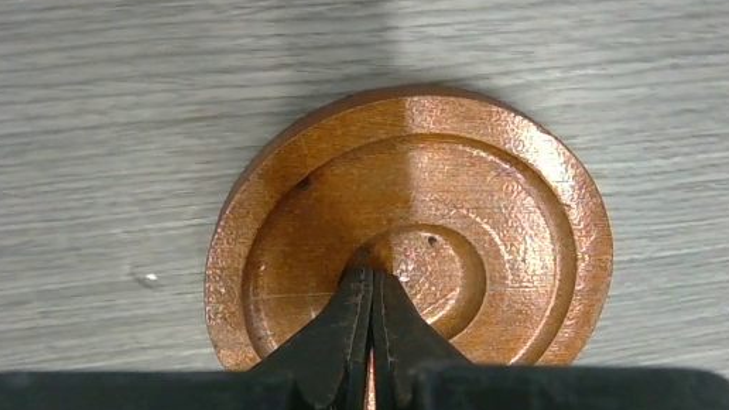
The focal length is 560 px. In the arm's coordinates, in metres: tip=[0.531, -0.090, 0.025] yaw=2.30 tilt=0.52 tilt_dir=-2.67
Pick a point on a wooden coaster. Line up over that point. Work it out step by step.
Wooden coaster: at (434, 185)
Spot straight below the gripper: (366, 270)
Offset right in the image: about 0.015 m
Offset up in the image: about 0.028 m
Image right, in the arm's axes = (cos(yaw), sin(yaw)) = (cos(2.30), sin(2.30)) = (-0.666, 0.746)
Image up, in the arm's axes = (-sin(yaw), cos(yaw)) = (-0.746, -0.666)
Move = offset right * image right + offset up * image up = 0.015 * (-0.666, 0.746) + 0.028 * (-0.746, -0.666) = (-0.031, -0.007) m
Goal = tip + move = (0.531, -0.090) + (-0.031, -0.007) = (0.500, -0.097) m
Length of the move = sqrt((-0.031)^2 + (-0.007)^2) = 0.032 m
Lined up already (within 0.02 m)? 0.032 >= 0.02, so no
